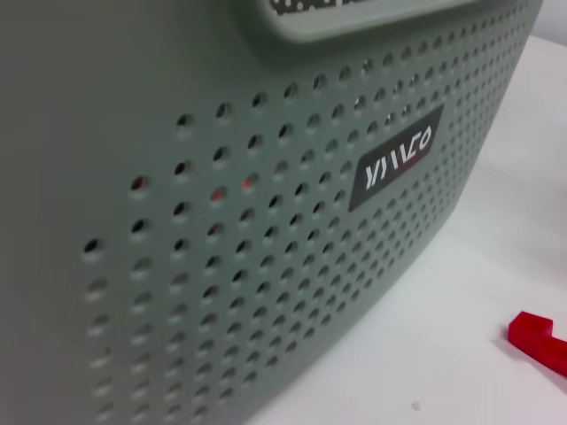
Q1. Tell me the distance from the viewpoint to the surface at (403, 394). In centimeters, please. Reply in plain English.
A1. I'd say 23.5 cm.

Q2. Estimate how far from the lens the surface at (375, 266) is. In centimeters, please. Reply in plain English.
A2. It's roughly 22.7 cm from the lens.

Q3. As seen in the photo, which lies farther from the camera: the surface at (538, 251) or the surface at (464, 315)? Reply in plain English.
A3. The surface at (538, 251), by depth.

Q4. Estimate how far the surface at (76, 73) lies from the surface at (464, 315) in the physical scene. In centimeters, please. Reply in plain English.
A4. Straight line: 24.8 cm.

